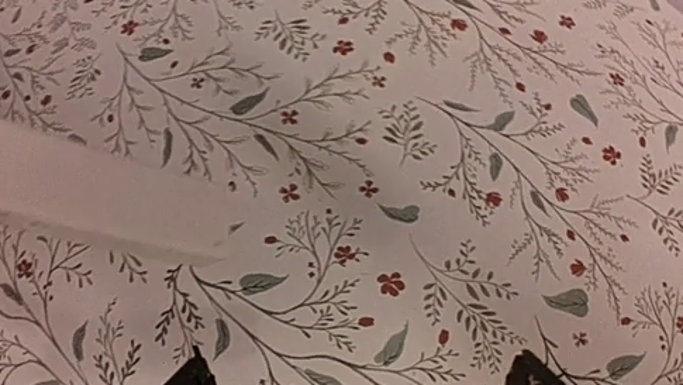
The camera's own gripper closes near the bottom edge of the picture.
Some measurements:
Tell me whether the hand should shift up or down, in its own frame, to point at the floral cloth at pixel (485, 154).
down
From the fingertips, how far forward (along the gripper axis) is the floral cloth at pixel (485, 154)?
around 241 mm
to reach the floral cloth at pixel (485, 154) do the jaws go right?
yes
